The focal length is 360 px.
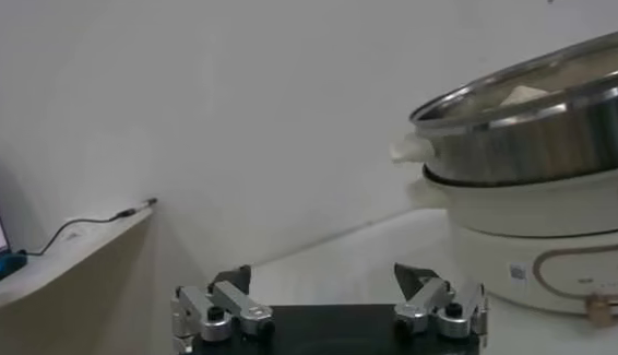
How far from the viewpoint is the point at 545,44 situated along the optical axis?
2.226 feet

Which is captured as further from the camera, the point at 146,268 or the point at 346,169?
the point at 146,268

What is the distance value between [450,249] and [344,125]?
12.14 inches

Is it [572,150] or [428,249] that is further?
[428,249]

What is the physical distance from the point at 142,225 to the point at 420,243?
0.583 meters

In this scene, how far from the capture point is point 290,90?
708 mm

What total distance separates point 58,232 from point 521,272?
2.782ft

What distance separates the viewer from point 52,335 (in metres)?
0.856

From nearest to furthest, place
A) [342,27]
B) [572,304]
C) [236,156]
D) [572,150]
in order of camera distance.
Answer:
[572,150]
[572,304]
[342,27]
[236,156]

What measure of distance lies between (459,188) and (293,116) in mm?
425

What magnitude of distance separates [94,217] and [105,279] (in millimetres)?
151

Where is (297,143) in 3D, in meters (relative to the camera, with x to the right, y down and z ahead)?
(-0.024, -0.068, 0.734)

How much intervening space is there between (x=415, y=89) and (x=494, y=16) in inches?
7.22

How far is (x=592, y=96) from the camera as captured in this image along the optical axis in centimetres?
27.6

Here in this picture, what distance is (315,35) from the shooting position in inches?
26.84

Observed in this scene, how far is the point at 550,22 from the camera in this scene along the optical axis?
0.669 meters

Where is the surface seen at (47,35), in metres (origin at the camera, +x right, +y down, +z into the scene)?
(-0.506, -0.274, 0.689)

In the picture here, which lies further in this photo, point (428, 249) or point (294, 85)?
point (294, 85)

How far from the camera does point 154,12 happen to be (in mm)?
676

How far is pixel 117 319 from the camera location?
842mm

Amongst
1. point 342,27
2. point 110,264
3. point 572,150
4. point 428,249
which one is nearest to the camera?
point 572,150

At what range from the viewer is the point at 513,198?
12.74 inches

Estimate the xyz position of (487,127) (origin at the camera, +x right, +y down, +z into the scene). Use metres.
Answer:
(0.157, -0.044, 0.321)
